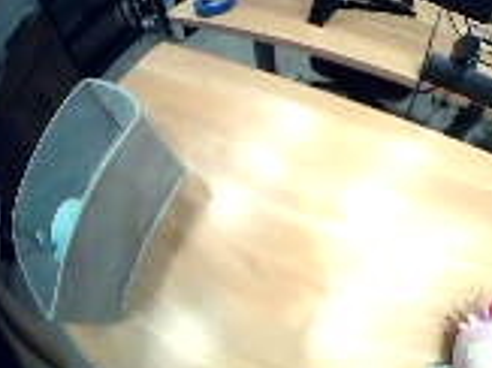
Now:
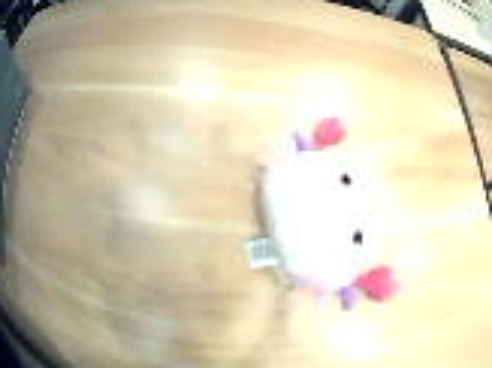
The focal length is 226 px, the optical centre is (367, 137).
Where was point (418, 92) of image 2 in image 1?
out of view
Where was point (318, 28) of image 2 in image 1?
[486, 188]
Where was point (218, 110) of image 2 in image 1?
[420, 271]
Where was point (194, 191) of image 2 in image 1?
[400, 333]
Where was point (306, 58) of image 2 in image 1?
[479, 224]
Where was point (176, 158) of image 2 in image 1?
[387, 307]
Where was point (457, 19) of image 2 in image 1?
out of view
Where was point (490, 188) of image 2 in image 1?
out of view
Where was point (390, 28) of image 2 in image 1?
out of view
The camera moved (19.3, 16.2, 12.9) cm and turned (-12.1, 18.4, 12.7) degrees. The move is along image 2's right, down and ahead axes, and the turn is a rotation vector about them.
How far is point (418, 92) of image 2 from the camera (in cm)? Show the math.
Match in image 1: out of view, so can't triangulate
Depth ≈ 39.4 cm
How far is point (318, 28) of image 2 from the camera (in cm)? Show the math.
Match in image 1: (486, 188)
Lens distortion: too large to triangulate
Depth ≈ 37.5 cm
